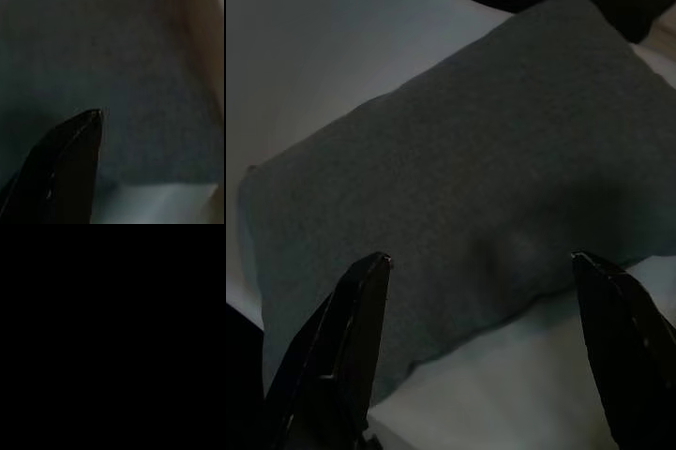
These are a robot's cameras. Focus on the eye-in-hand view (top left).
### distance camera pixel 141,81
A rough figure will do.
31 centimeters.

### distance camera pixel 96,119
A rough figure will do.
12 centimeters.

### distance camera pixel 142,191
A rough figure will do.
36 centimeters.

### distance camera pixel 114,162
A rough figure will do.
31 centimeters.

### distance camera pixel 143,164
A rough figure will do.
31 centimeters.

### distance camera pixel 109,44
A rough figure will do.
32 centimeters.

